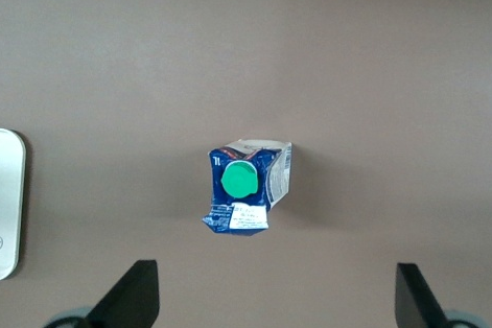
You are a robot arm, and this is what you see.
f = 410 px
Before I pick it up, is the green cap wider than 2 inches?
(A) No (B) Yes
A
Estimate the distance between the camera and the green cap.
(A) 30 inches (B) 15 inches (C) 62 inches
B
